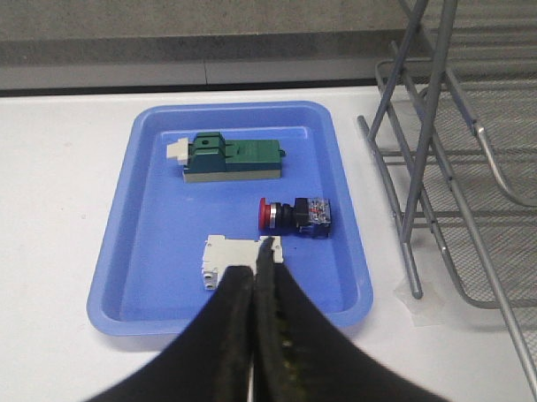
Prompt: For a grab at the centre of this view, which way should the robot correct to get the blue plastic tray at 138,213, left or right?
Response: left

Prompt: Sorting detections by x ascending, would the blue plastic tray at 138,213 come after or before an object sitting exactly at the image centre?
Response: before

